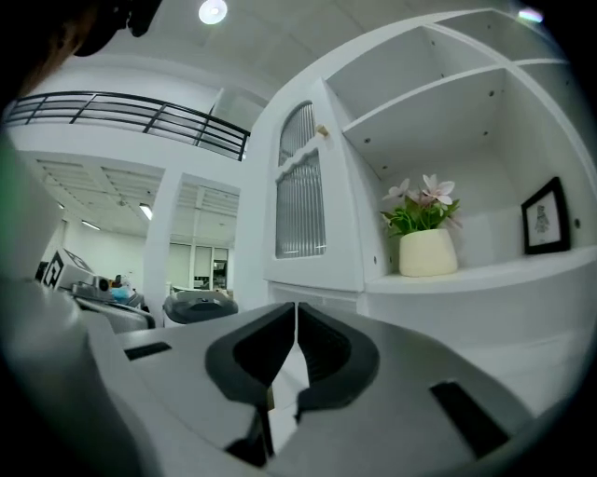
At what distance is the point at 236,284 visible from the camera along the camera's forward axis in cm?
144.6

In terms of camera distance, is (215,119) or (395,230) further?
(215,119)

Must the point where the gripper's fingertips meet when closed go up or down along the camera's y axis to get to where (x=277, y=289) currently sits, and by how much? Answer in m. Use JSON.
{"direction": "down", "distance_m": 0.106}

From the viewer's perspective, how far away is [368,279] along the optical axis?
0.21 meters

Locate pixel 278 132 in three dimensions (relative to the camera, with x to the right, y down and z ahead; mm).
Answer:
(-83, -411, 491)

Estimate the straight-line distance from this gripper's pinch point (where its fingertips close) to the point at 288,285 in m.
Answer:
0.25

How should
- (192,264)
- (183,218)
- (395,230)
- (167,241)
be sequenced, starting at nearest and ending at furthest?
1. (395,230)
2. (167,241)
3. (183,218)
4. (192,264)

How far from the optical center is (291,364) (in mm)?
321

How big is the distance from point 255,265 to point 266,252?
0.76 meters

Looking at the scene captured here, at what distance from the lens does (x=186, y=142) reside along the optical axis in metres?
1.57

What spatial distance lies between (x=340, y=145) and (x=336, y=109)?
166 mm

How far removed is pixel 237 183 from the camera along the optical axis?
5.864ft

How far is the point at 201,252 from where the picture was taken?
492.4 cm

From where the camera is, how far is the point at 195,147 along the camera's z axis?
1422mm

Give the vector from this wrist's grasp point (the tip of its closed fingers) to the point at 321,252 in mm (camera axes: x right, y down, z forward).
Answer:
(49, -21, 156)

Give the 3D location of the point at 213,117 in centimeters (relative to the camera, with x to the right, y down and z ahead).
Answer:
(-146.6, -200.8, 177.6)

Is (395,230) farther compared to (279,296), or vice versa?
(279,296)

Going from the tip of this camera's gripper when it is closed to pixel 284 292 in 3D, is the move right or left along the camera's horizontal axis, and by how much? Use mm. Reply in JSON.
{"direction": "left", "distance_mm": 36}

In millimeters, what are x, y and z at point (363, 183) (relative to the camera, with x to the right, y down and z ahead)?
(135, -108, 274)

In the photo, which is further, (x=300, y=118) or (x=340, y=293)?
(x=300, y=118)

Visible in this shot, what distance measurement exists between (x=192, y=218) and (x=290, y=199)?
3.47 meters

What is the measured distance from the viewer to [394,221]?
28.2 centimetres

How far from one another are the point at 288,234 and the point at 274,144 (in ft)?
1.28

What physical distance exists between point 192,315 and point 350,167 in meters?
1.02

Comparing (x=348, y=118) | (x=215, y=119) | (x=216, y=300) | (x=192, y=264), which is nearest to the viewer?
(x=348, y=118)

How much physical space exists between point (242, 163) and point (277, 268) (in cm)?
204.3

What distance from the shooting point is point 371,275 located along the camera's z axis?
22.2 centimetres
